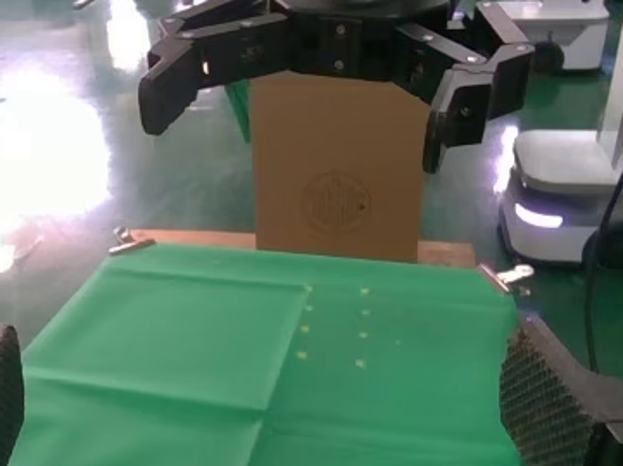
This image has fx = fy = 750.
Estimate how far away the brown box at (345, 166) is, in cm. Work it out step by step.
Actual span: about 39.6 cm
Edge pixels: (254, 160), (424, 173)
Apparent span = sqrt((424 - 254)^2 + (173 - 160)^2) = 170 px
Distance = focal length * actual span / apparent span = 750 * 39.6 / 170 = 174.7 cm
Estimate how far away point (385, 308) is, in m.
1.006
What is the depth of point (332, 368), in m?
0.898
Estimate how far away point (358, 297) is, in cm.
102.6
